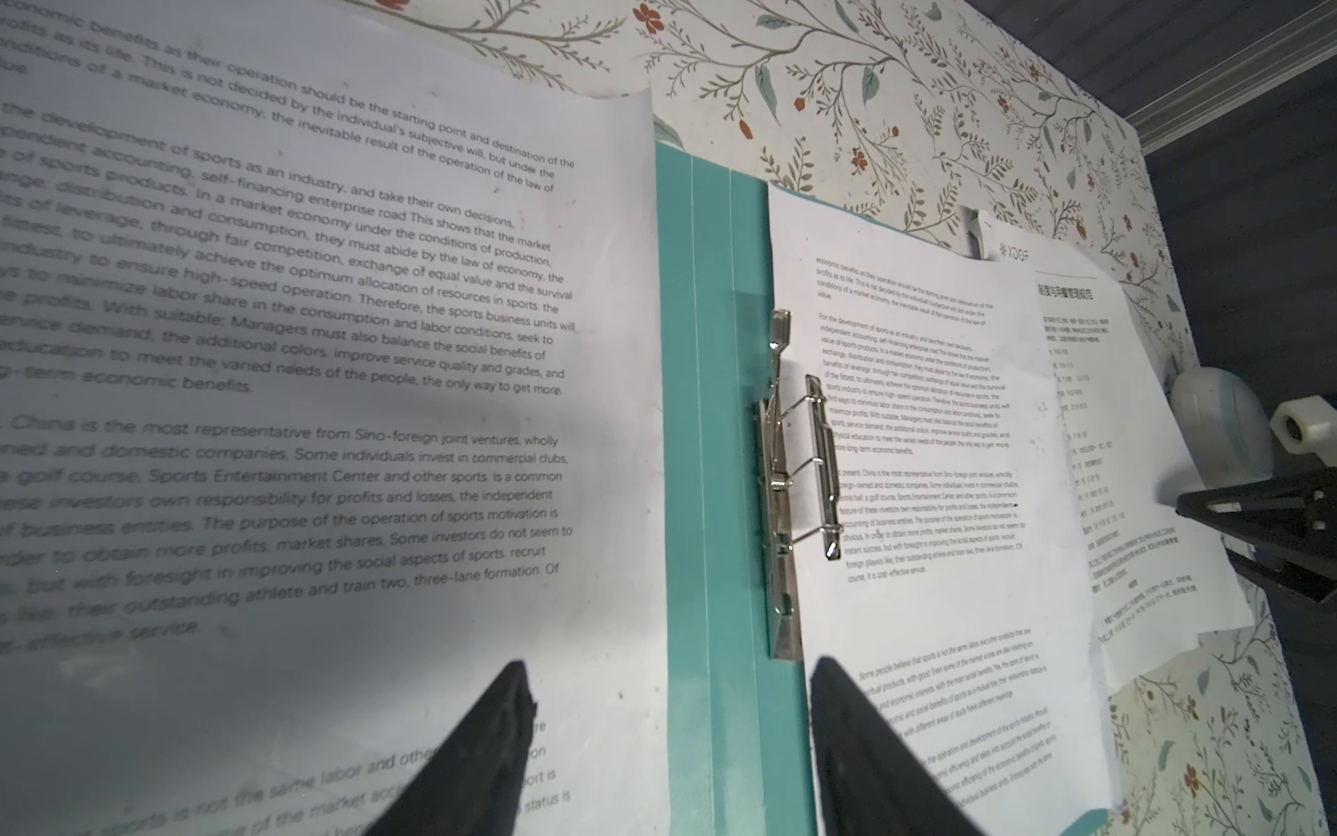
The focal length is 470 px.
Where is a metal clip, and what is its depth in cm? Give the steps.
Position in the image: (777, 477)
Endpoints: (761, 486), (838, 482)
Size in pixels = √((838 − 761)² + (486 − 482)²) = 77 px
Actual size ≈ 3.0 cm
Depth = focal length × actual size ÷ size in pixels = 470 × 3.0 ÷ 77 = 18.3 cm
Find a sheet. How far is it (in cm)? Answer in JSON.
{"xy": [331, 437], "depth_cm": 13.0}
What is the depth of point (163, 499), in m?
0.113
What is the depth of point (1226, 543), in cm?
42.8
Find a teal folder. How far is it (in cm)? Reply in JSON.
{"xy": [740, 764], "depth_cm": 16.8}
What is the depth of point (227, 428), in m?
0.121
